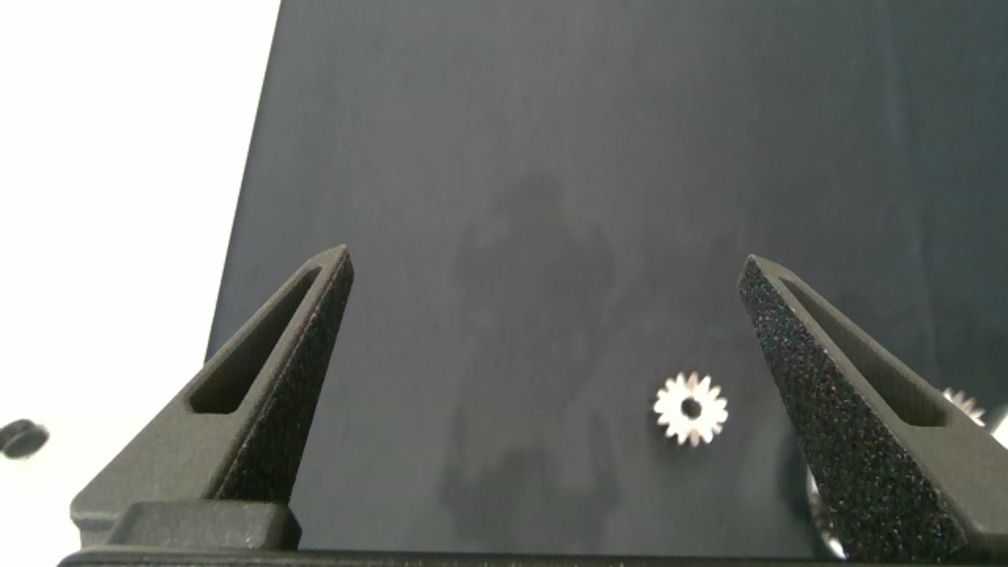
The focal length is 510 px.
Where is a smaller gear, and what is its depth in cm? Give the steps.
Location: (690, 411)
Endpoints: (675, 378), (707, 442)
Span in the image = √((707 - 675)² + (442 - 378)²) = 72 px
Physical span ≈ 5.2 cm
Distance = focal length · physical span / span in the image = 510 · 5.2 / 72 = 36.8 cm
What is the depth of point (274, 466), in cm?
8.1
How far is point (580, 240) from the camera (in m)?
0.447
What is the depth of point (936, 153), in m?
0.454
